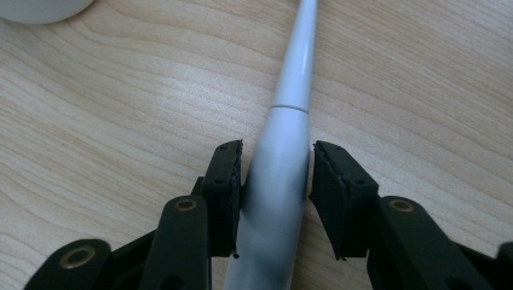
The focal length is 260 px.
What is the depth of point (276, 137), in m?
0.090
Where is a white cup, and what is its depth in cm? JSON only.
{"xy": [52, 15], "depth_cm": 11.8}
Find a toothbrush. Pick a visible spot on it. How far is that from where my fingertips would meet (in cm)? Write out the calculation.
Where the fingertips would meet: pixel (276, 165), depth ≈ 11.2 cm
Toothbrush: pixel (259, 271), depth ≈ 8.3 cm
Ahead = object depth - fingertip depth = 8.3 - 11.2 = -2.9 cm
Right of the fingertips ≈ -0.8 cm
Down from the fingertips ≈ 3.2 cm
Straight-line distance = √(ahead² + right² + down²) = √((-2.9)² + (-0.8)² + 3.2²) = 4.4 cm
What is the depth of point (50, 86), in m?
0.122
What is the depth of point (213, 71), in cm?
12.2
